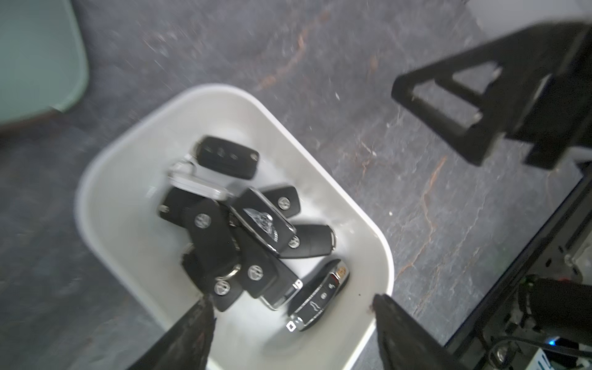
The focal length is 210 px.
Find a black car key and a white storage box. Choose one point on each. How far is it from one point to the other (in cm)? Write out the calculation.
Black car key: at (223, 156), depth ≈ 22.1 cm
White storage box: at (231, 108), depth ≈ 20.8 cm
Gap across the image ≈ 4.5 cm
Depth gap = 22.1 − 20.8 = 1.3 cm
Straight-line distance = √(gap across the image² + depth gap²) = √(4.5² + 1.3²) = 4.7 cm
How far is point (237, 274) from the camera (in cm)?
19.2
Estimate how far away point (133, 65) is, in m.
0.237
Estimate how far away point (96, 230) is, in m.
0.150
